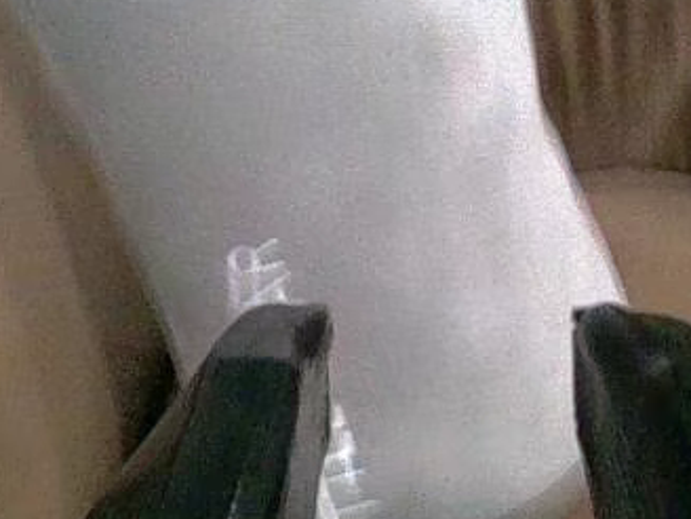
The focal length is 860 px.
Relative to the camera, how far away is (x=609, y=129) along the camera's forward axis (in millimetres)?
613

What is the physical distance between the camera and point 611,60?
577mm

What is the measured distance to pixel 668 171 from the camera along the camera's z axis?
2.092 feet

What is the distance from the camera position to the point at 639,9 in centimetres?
55.9

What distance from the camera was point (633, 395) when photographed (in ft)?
0.257

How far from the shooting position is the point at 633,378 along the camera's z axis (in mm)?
79

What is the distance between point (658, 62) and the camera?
58.3cm

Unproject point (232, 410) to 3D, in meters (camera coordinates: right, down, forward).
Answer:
(-0.009, 0.012, 0.070)

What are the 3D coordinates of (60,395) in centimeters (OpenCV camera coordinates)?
(-13.1, 6.2, 39.9)

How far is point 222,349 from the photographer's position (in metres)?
0.081

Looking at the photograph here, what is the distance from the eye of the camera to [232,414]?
7.0cm

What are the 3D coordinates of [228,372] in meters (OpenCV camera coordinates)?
(-0.010, 0.010, 0.075)
